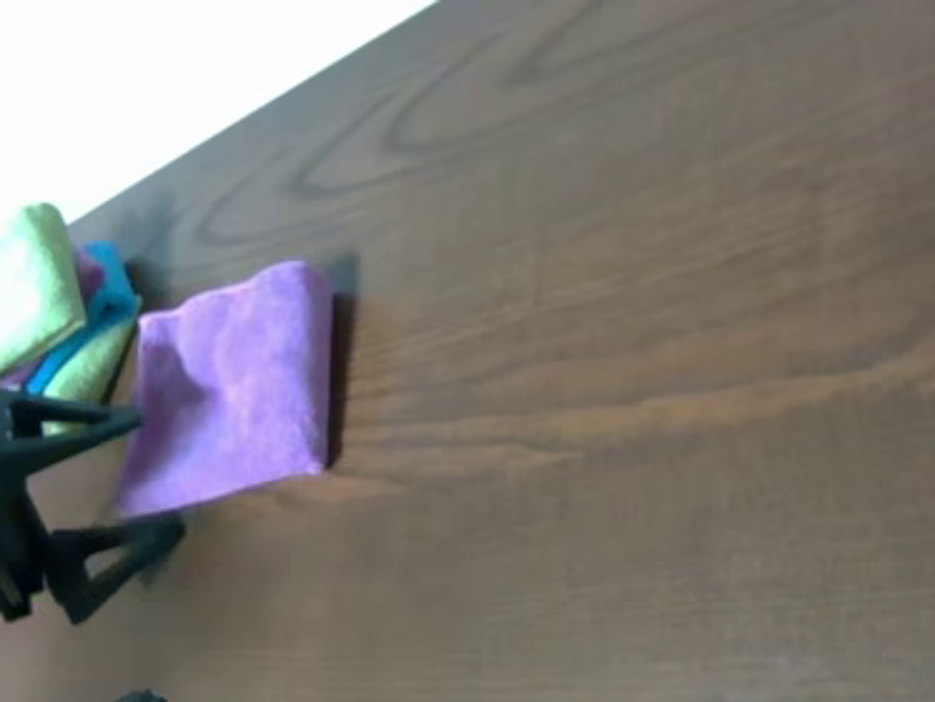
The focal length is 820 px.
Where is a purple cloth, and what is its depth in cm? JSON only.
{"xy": [229, 397], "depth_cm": 47.2}
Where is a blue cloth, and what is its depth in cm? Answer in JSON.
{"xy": [114, 304], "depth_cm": 62.8}
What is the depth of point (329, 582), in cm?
42.3
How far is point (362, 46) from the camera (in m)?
0.584
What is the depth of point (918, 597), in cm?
26.3
